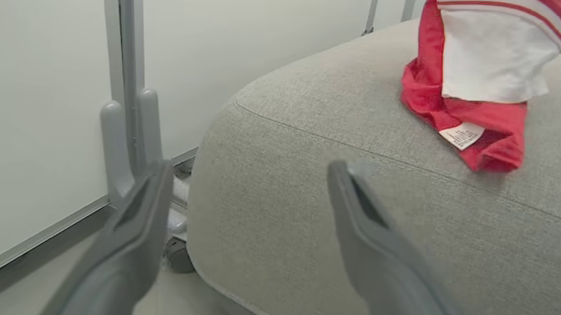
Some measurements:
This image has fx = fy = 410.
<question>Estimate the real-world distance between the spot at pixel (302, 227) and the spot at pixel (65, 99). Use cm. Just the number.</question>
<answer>38.6</answer>
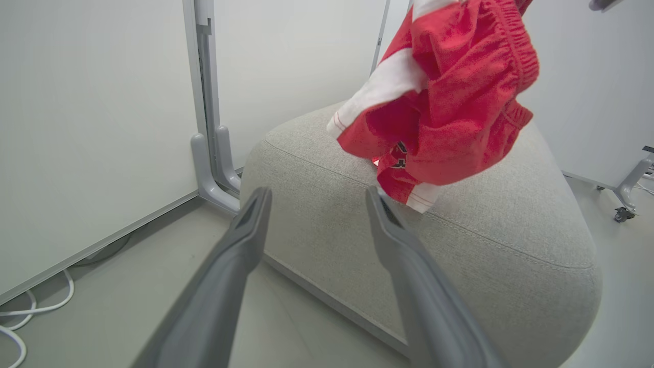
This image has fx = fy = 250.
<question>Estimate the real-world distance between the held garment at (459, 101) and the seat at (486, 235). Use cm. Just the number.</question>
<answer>19.3</answer>
